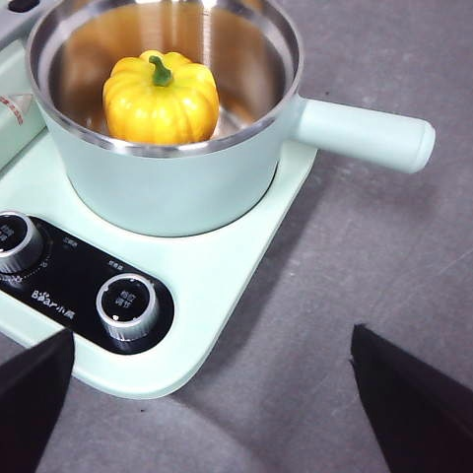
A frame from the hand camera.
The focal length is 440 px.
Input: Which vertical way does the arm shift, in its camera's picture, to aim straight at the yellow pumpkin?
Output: up
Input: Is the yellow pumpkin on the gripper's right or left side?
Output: left
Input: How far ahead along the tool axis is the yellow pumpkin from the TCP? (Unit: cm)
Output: 19.0 centimeters
